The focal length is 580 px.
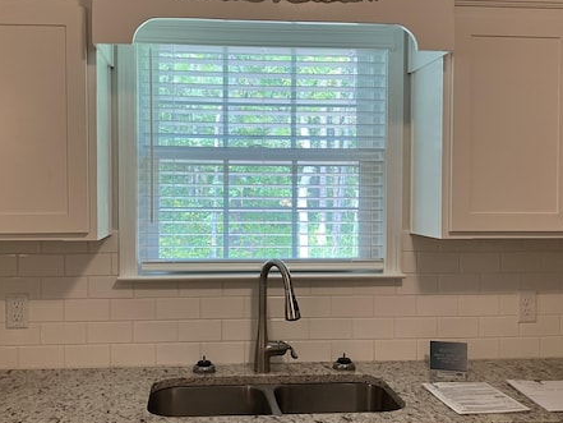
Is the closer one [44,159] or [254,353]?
[44,159]

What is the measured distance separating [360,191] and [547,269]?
0.81 m

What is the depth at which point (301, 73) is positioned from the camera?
228cm

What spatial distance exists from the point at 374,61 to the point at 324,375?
1.22 m

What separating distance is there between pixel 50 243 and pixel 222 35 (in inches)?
40.2

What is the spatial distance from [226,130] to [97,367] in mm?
1018

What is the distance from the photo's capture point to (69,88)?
1829mm

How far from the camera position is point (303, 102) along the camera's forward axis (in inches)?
90.3

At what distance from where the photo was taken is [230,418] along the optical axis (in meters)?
1.70

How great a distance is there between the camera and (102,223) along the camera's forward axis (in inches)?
78.6

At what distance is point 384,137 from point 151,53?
0.97 m

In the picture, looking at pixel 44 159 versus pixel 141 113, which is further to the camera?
pixel 141 113

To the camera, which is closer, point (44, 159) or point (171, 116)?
point (44, 159)

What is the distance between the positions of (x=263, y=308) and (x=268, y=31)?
3.46 feet

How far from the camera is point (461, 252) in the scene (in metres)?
2.34

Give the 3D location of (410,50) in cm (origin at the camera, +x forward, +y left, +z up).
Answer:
(227, -50, 63)

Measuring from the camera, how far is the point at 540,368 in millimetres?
2252

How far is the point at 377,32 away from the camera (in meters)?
2.29

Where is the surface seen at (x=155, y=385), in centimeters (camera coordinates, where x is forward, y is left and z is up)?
(202, 44, -60)

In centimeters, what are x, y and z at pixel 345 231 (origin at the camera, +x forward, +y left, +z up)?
(234, -25, -8)

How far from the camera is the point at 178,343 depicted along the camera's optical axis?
2.21 m
